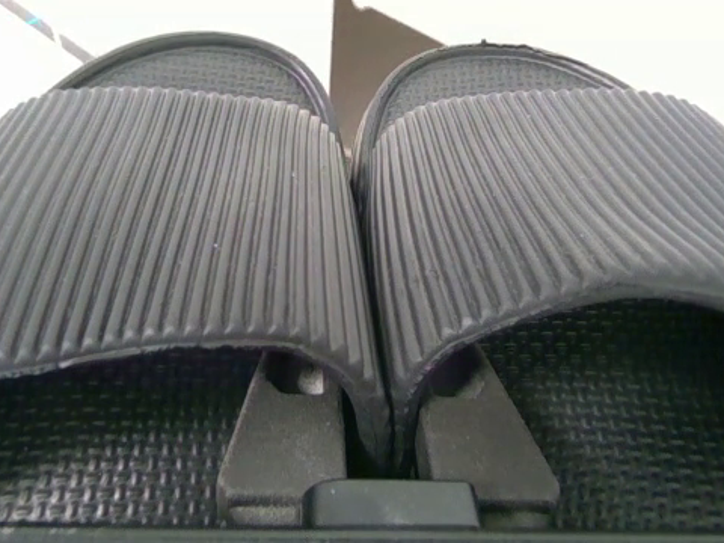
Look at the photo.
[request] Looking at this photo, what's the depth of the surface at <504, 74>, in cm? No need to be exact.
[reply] The camera is separated from the surface at <504, 74> by 17 cm.
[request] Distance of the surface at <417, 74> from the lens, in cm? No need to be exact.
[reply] The estimated depth of the surface at <417, 74> from the camera is 16 cm.
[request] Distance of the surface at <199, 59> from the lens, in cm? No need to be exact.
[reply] The surface at <199, 59> appears at a camera distance of 15 cm.
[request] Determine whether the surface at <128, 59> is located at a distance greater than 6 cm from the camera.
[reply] yes
